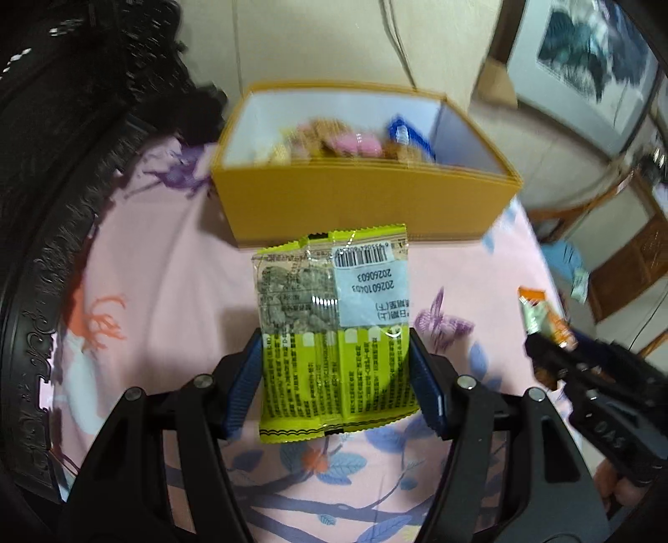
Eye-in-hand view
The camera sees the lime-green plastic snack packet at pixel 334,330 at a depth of 10 centimetres.
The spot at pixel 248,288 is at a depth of 27 centimetres.
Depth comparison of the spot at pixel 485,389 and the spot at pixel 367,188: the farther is the spot at pixel 367,188.
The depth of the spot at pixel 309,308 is 11 centimetres.
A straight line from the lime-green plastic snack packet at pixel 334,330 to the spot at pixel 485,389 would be 6 centimetres long.
